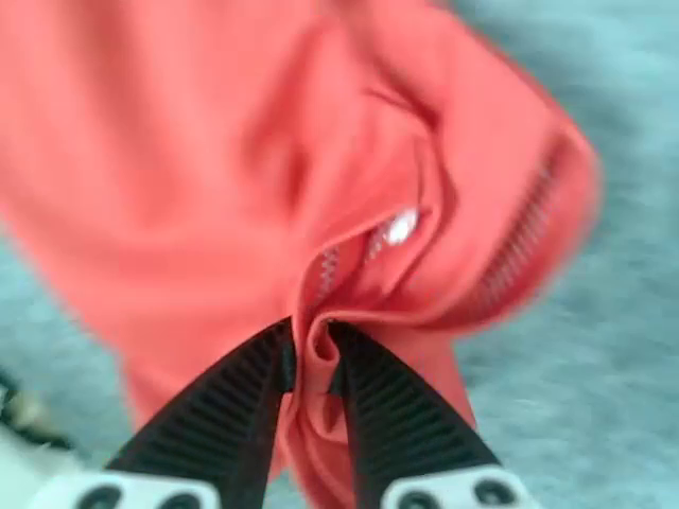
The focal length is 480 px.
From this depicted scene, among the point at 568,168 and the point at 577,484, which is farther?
the point at 577,484

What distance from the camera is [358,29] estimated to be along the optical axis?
11.5 centimetres

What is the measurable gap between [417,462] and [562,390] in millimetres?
116

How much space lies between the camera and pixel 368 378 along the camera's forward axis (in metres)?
0.106

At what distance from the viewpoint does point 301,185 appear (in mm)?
138

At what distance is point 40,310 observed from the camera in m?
0.195

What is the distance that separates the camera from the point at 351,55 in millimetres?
118

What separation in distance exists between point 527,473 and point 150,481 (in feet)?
0.582

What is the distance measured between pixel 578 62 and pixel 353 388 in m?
0.098

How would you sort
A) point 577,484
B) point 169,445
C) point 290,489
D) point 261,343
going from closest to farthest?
point 169,445
point 261,343
point 577,484
point 290,489

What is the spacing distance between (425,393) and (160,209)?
0.097 meters

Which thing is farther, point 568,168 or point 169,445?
point 568,168

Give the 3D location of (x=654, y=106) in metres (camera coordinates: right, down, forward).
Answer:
(0.079, -0.038, 0.124)

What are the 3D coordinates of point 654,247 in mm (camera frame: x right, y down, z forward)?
(91, -2, 143)

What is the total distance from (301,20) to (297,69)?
11 mm

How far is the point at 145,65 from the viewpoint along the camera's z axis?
129 mm

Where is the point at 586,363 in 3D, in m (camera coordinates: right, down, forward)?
(0.083, 0.038, 0.169)

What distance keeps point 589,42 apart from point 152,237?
0.134 m

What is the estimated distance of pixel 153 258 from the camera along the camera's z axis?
15.3cm

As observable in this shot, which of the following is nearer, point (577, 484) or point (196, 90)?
point (196, 90)

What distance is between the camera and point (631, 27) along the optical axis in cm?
11.6

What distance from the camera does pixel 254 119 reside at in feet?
0.421

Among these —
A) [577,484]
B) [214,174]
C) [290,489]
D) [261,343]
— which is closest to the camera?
[261,343]
